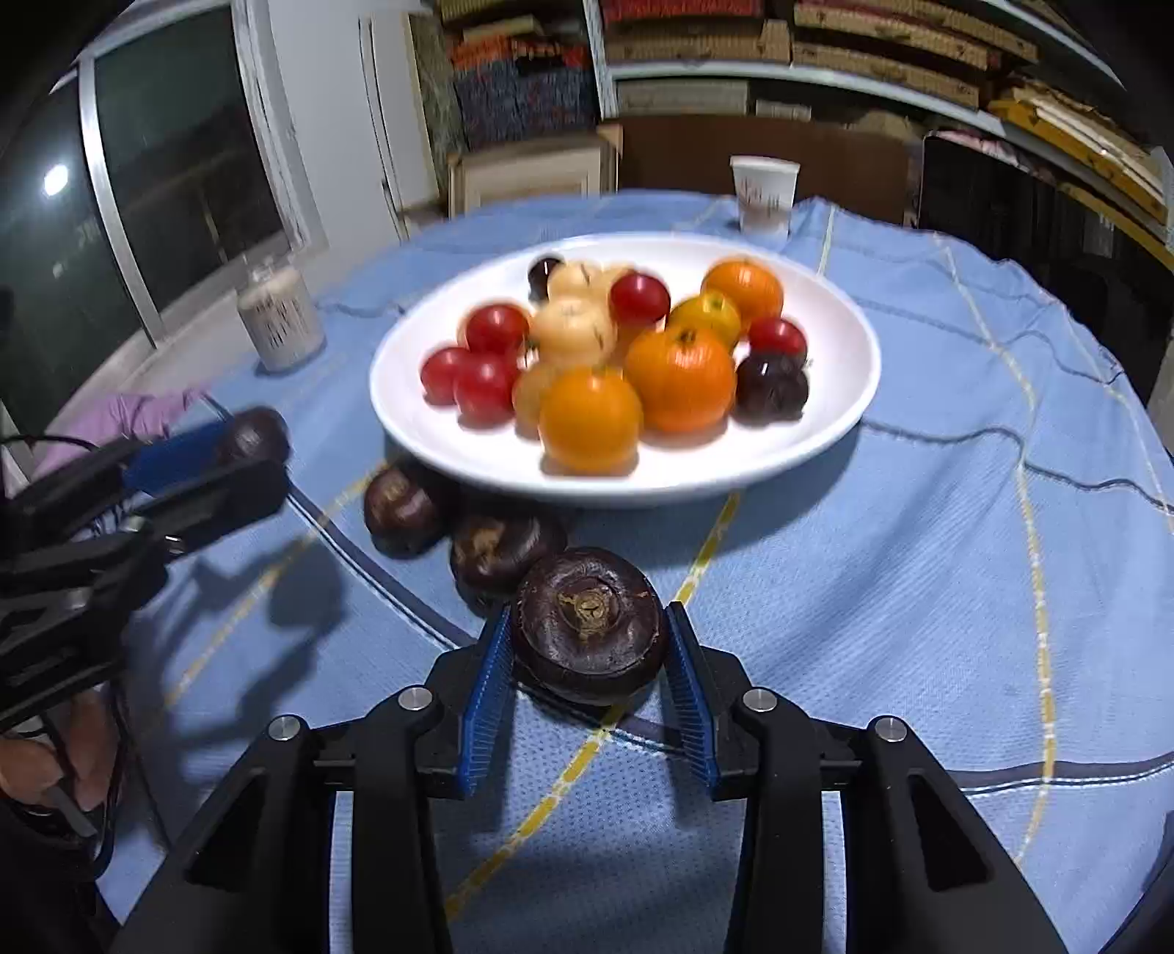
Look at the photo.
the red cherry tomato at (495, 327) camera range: 7.8 inches.
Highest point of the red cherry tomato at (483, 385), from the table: 1.4 inches.
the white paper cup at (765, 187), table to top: 3.2 inches.
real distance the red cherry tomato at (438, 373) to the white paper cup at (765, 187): 15.0 inches.
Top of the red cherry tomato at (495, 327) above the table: 1.9 inches.
